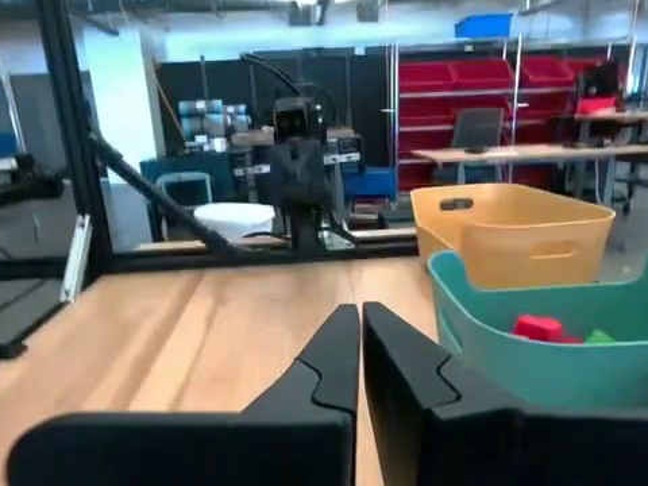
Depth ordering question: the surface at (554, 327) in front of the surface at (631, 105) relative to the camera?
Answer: Yes.
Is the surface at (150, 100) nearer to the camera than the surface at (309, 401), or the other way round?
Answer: The surface at (309, 401).
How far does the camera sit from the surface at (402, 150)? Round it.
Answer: ~12ft.
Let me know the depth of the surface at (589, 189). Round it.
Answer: ~11ft.
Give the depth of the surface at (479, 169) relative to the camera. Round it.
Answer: ~11ft.
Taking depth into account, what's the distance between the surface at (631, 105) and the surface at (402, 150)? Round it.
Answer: ~6ft.
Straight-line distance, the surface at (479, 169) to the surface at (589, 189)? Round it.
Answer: ~3ft.
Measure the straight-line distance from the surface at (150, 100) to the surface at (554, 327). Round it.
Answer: ~14ft.
